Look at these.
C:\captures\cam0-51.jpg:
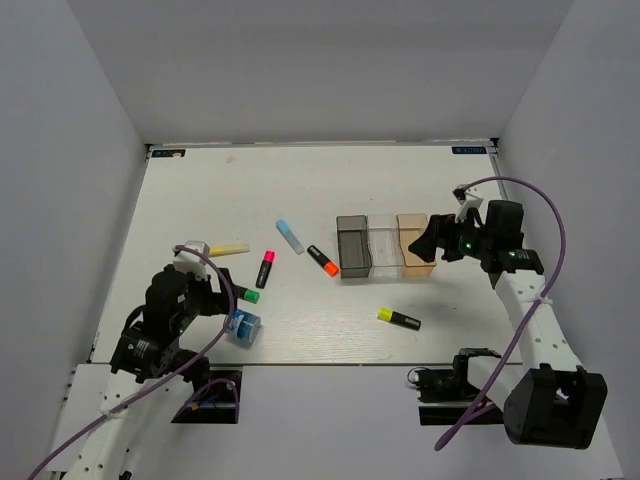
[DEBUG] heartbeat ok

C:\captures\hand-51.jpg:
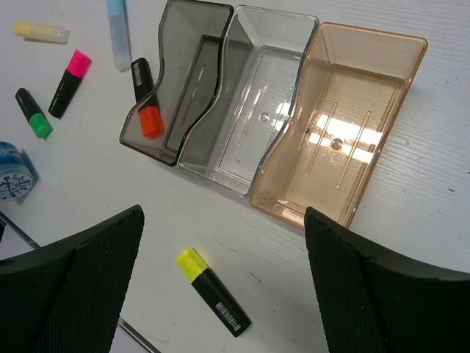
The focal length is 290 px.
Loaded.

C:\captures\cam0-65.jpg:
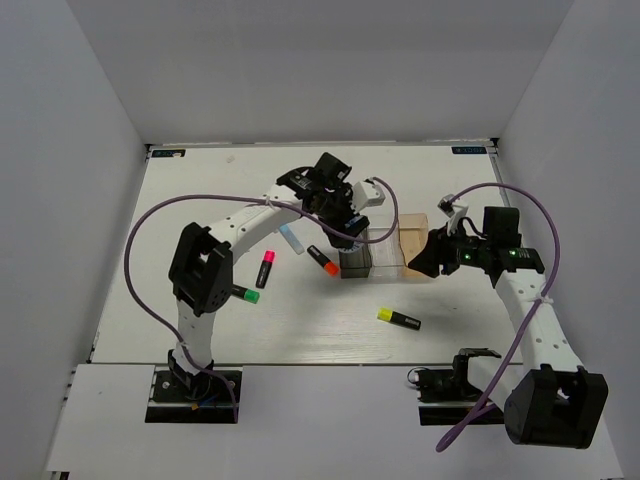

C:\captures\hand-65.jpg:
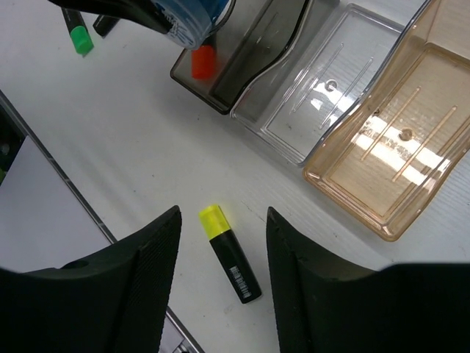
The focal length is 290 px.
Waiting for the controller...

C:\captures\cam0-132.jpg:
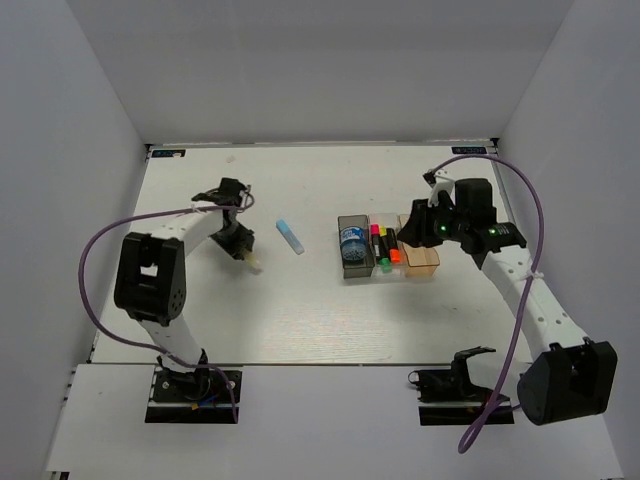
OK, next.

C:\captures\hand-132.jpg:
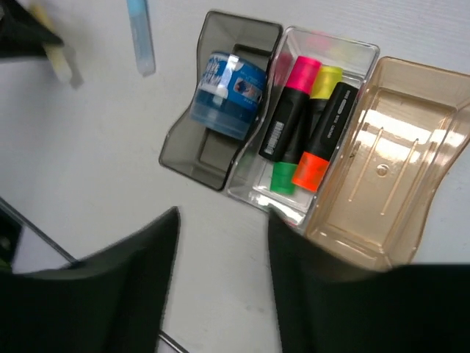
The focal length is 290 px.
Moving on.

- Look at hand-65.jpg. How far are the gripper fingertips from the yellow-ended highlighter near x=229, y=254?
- 6 inches
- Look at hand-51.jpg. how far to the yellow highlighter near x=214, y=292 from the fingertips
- 8 inches
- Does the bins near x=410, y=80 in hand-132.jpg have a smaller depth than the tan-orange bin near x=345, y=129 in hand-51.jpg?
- yep
